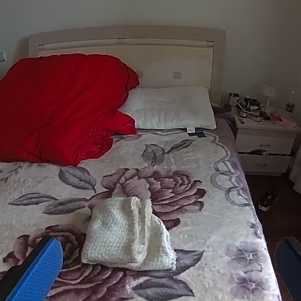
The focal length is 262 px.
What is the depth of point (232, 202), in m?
1.205
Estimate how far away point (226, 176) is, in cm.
134.3
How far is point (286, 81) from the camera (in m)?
1.906
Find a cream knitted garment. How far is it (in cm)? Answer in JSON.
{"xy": [126, 236], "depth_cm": 94.7}
